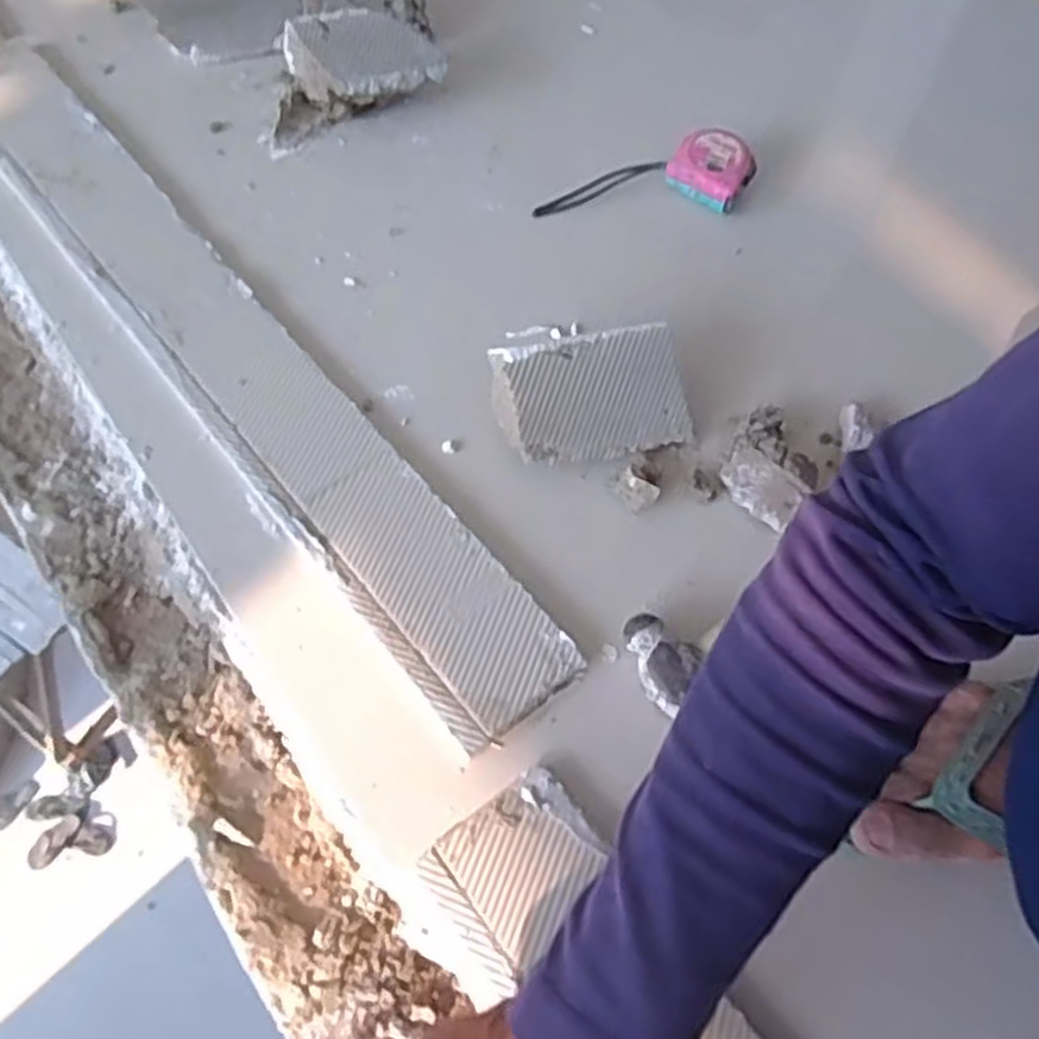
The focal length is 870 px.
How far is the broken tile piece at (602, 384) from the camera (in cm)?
61.2
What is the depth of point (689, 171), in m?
0.736
